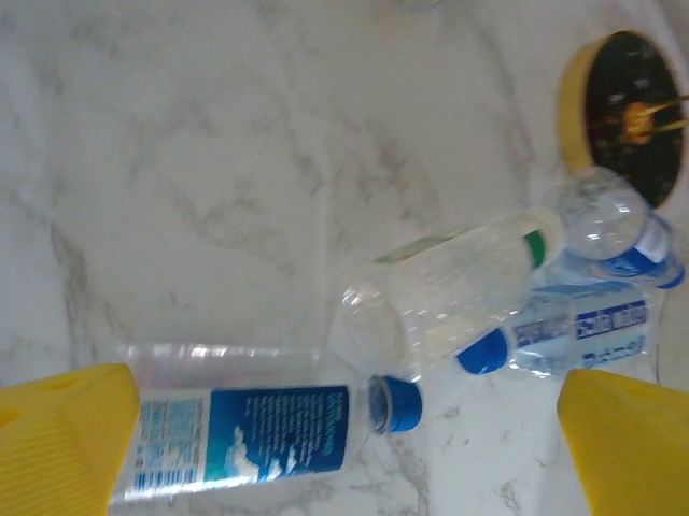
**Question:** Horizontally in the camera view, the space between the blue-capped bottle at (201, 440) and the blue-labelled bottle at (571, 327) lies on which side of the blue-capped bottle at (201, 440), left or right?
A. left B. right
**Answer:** B

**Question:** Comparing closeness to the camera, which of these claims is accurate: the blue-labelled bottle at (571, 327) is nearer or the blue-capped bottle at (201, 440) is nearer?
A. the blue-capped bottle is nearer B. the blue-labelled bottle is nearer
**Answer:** A

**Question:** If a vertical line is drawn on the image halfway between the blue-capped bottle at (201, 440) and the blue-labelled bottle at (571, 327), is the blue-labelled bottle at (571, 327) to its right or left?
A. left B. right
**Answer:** B

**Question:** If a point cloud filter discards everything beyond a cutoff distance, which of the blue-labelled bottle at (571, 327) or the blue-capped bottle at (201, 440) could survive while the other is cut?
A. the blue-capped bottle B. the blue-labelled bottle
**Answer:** A

